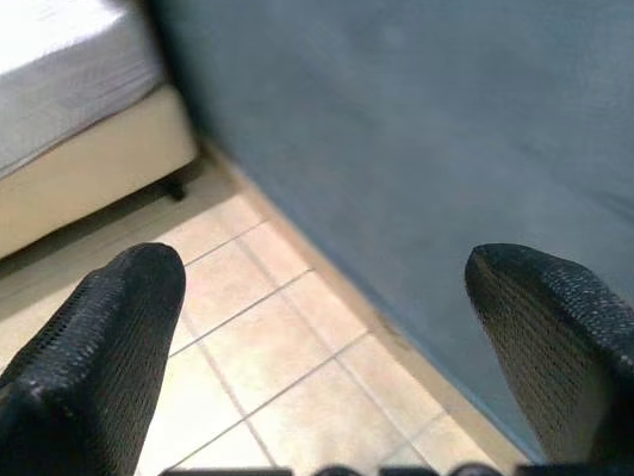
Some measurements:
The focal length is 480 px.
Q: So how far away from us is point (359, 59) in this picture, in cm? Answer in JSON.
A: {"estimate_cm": 49.6}
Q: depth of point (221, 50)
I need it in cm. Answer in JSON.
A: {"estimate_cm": 81.3}
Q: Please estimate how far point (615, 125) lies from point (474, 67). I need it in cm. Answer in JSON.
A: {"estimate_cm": 11.2}
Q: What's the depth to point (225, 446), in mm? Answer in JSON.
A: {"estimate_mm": 783}
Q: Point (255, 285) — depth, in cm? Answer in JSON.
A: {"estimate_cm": 95.9}
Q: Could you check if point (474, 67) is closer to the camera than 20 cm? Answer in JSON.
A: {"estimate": false}
